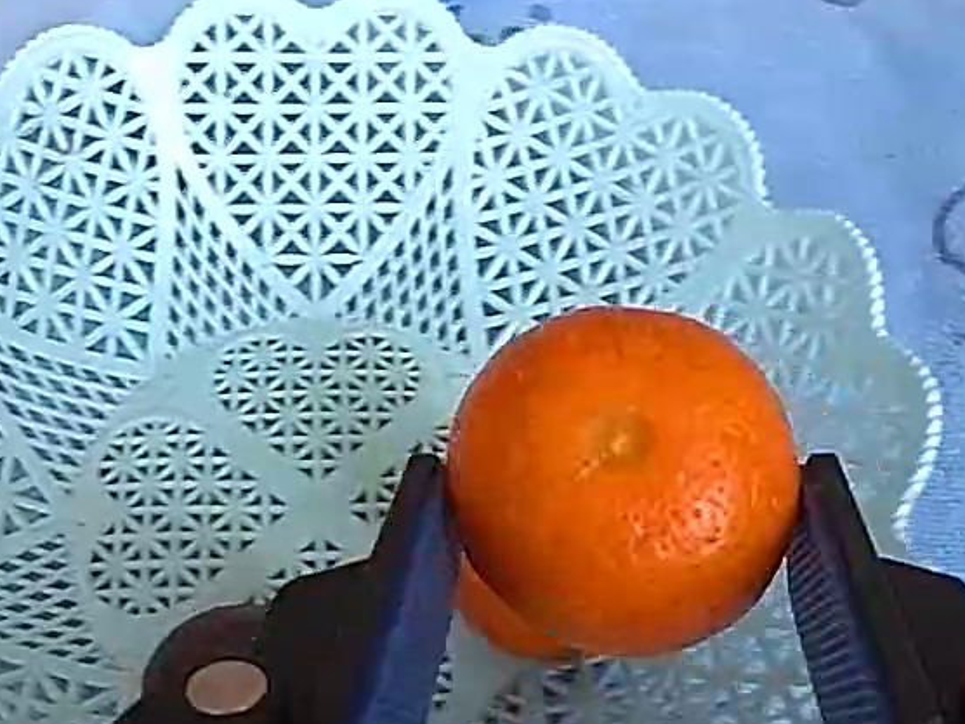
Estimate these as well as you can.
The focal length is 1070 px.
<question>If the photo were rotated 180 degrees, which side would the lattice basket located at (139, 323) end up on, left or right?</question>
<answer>right</answer>
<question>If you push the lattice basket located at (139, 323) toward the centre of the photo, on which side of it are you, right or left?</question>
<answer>left</answer>
